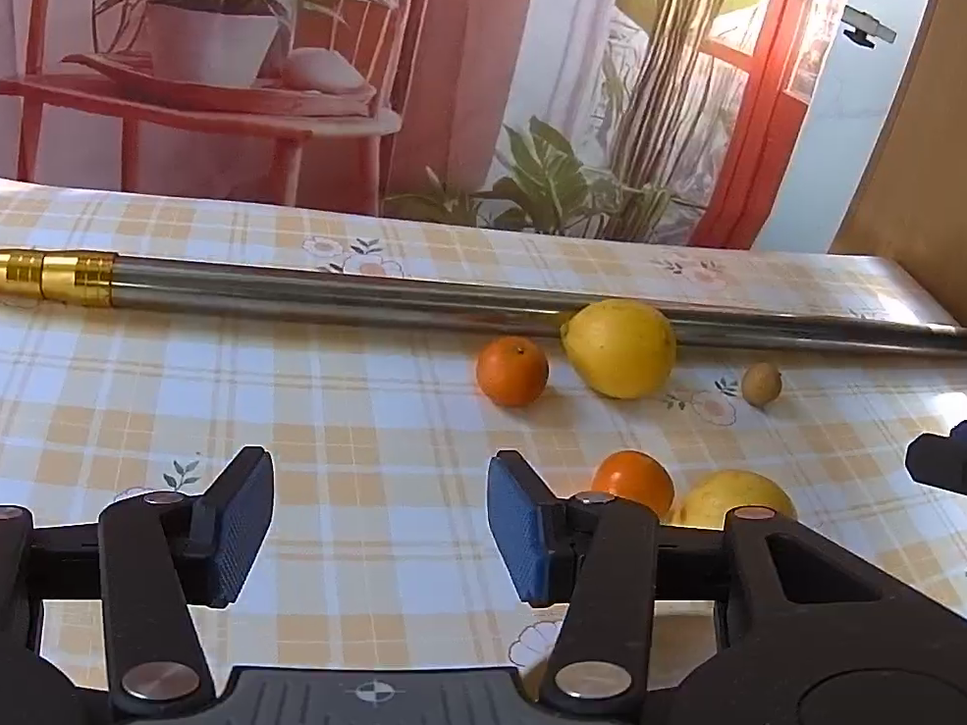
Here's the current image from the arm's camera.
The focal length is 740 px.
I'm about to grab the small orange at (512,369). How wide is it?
I'd estimate 0.038 meters.
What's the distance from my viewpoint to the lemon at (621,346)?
That's 0.374 meters.
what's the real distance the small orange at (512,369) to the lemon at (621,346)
The distance is about 0.062 meters.
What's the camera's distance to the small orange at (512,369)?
Its depth is about 0.369 meters.
